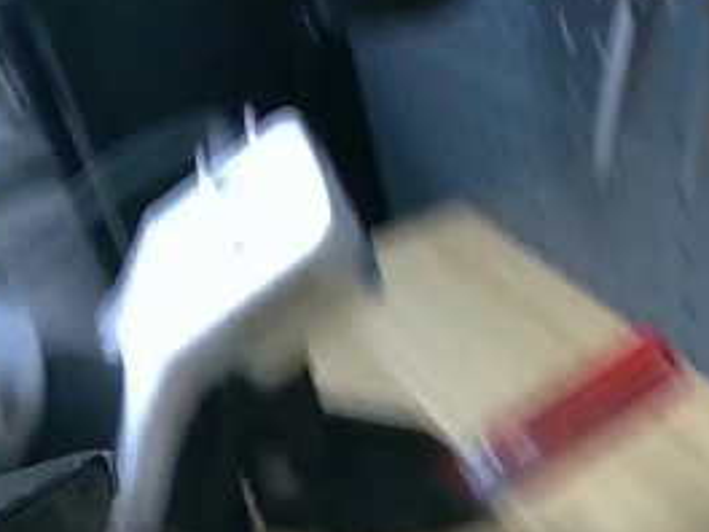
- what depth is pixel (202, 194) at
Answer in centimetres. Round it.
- 26 cm.
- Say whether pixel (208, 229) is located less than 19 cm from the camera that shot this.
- No.
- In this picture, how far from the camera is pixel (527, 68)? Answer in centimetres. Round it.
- 47 cm.
